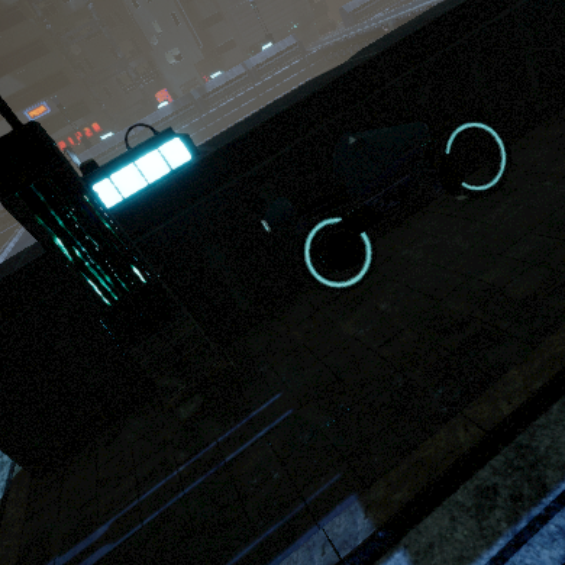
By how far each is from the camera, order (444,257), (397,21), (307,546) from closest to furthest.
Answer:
(307,546) → (444,257) → (397,21)

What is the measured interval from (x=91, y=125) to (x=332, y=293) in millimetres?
54513

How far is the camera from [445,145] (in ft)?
18.0

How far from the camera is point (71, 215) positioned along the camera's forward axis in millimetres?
4460

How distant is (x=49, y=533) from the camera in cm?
451

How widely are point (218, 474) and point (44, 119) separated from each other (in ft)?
176

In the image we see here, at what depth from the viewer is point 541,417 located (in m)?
2.92

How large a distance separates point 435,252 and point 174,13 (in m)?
57.6

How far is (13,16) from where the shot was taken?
46.5m

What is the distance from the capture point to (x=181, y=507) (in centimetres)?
390

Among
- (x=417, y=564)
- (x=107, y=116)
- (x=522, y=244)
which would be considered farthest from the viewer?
(x=107, y=116)

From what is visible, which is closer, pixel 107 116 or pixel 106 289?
pixel 106 289

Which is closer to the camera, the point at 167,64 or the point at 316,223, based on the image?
the point at 316,223

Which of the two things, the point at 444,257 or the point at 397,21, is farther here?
the point at 397,21

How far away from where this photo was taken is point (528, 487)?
2575mm

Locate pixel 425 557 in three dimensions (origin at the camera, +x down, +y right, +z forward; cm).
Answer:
(160, 84, 257)

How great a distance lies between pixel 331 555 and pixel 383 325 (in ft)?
7.44

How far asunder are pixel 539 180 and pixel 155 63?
56042 mm

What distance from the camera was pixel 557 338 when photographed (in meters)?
3.32

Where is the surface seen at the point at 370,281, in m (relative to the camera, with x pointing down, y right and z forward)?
(0.00, 1.05, 5.38)

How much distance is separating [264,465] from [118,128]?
54207mm

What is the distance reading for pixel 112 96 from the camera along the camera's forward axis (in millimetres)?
53309

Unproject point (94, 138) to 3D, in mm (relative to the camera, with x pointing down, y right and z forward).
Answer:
(-15666, -20240, 53822)
